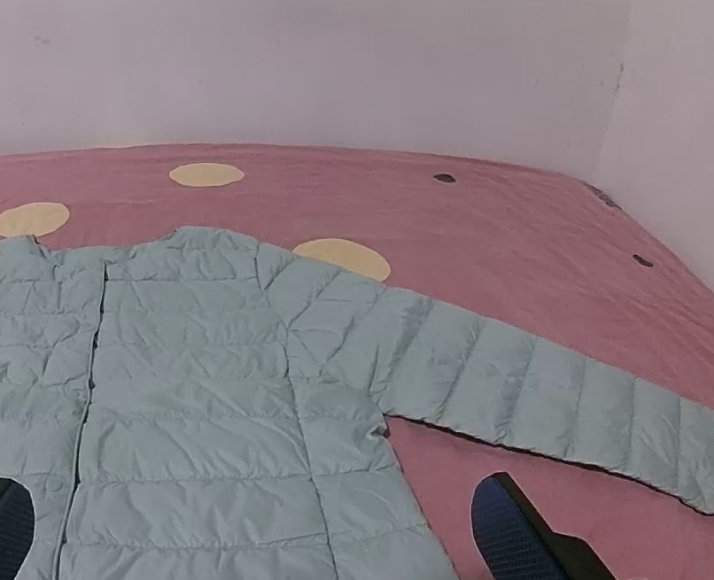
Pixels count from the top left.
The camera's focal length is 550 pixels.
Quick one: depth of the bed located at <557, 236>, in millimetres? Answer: 750 millimetres.
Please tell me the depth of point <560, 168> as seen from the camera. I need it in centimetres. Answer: 100.7 centimetres.
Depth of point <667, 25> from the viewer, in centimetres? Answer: 76.4 centimetres.
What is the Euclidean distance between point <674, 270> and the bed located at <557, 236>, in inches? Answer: 8.0 inches.
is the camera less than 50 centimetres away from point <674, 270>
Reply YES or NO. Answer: NO.
